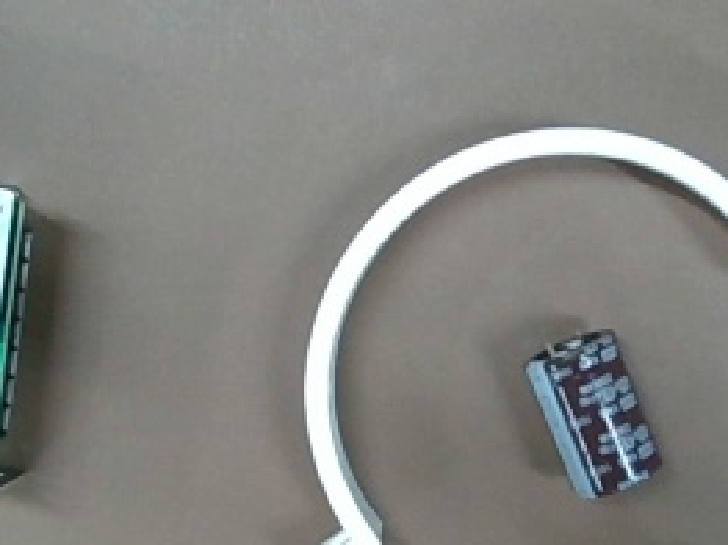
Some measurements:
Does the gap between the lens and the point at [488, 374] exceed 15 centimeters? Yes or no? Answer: yes
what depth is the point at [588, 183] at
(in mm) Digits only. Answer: 345
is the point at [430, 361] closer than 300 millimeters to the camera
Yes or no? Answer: no
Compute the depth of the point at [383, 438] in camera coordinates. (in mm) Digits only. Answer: 357
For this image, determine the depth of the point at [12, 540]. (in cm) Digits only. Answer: 37.1
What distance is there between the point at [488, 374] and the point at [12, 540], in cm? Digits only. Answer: 17.6
